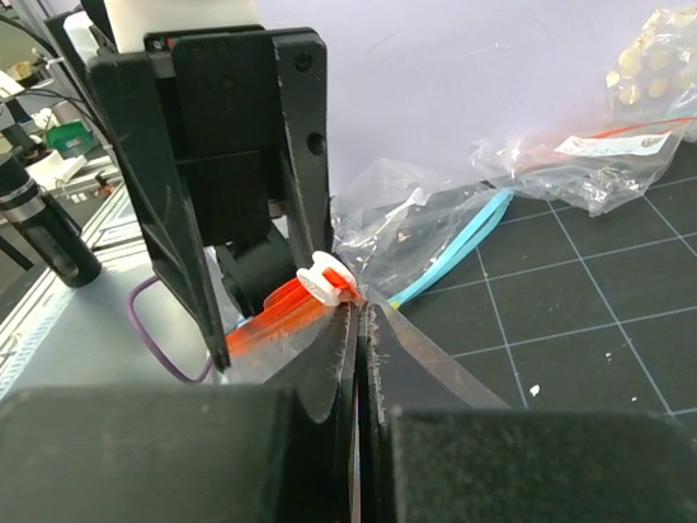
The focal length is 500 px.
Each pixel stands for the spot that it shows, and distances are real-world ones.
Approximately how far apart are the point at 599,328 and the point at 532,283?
0.092 m

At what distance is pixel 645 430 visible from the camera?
0.106ft

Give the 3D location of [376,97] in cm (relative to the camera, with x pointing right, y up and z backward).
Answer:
(4.1, 24.0, -72.0)

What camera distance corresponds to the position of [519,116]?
73.0 cm

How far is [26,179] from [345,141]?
47.9 centimetres

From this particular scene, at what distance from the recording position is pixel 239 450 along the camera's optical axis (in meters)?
0.036

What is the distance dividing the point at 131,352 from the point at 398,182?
1.426 feet

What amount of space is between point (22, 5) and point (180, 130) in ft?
2.143

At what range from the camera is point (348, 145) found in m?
0.766

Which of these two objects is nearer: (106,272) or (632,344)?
(632,344)

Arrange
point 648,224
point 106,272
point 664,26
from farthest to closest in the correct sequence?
point 106,272 → point 664,26 → point 648,224

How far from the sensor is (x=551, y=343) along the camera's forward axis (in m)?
0.478

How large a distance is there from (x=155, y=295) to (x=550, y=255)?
0.572 metres

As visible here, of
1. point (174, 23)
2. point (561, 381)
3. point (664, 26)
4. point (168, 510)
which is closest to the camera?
point (168, 510)

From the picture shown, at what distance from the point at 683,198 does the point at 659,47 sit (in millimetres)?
217

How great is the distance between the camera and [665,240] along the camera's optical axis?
0.532m

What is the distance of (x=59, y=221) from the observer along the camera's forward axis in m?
0.795

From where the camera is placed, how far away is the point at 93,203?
3.993 ft

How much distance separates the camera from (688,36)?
0.621m

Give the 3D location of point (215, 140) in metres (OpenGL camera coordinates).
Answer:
(-0.056, 0.051, -0.210)

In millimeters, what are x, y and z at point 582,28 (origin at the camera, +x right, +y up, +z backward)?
(318, 317, -654)

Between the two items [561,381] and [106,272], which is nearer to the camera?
[561,381]

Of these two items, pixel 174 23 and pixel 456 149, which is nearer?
pixel 174 23
